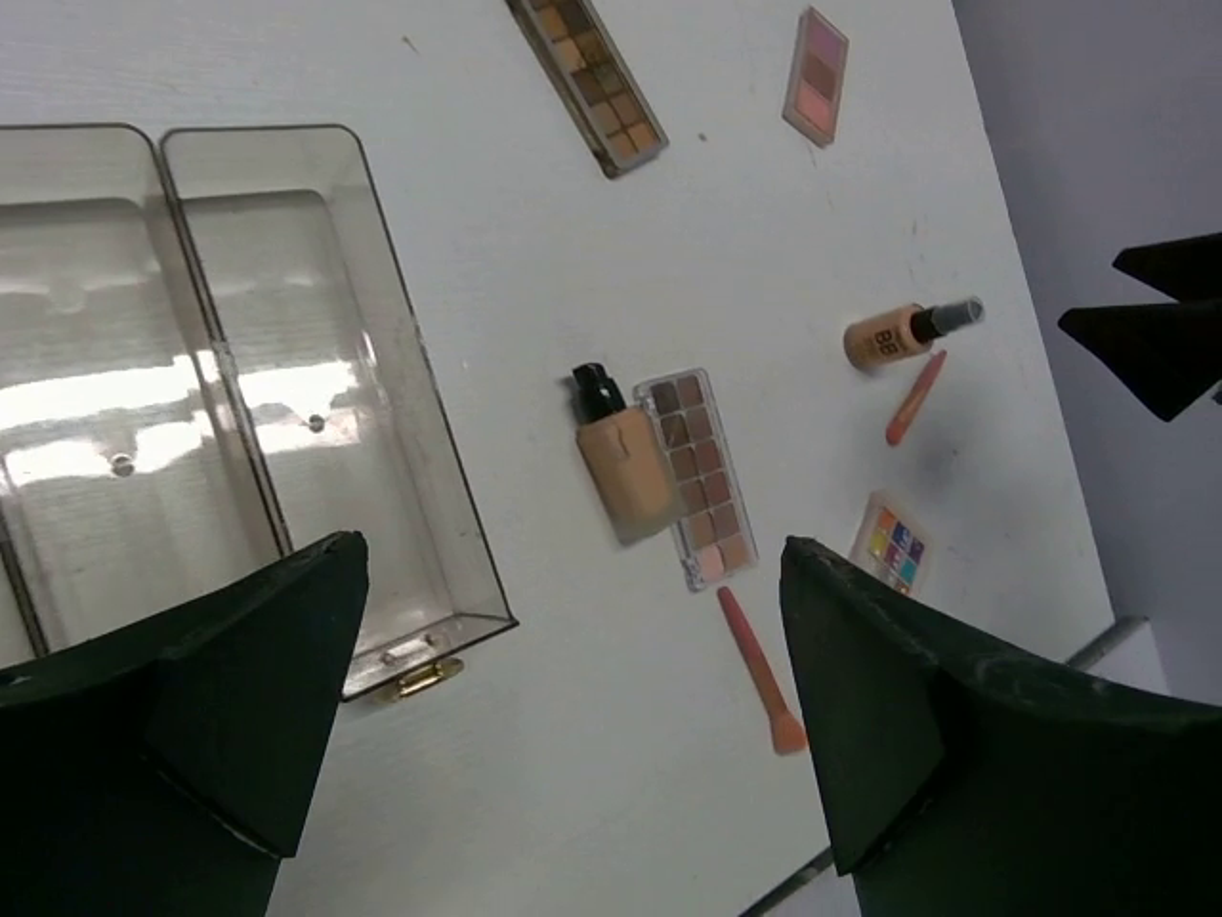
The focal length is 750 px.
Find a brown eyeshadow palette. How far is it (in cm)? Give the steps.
Pixel: (715, 539)
Endpoints: (668, 375), (725, 577)
Size in pixels = √((725 − 668)² + (577 − 375)²) = 210 px
True size ≈ 13.0 cm
Depth = focal length × true size ÷ size in pixels = 750 × 13.0 ÷ 210 = 46.4 cm
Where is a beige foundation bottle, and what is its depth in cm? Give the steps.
Pixel: (617, 440)
Endpoints: (585, 366), (656, 531)
Size in pixels = √((656 − 585)² + (531 − 366)²) = 180 px
True size ≈ 10.0 cm
Depth = focal length × true size ÷ size in pixels = 750 × 10.0 ÷ 180 = 41.7 cm
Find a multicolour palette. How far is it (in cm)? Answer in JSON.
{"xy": [816, 77], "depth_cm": 58.1}
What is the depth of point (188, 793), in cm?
8.7
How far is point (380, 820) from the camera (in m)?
0.341
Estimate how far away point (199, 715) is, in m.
0.089
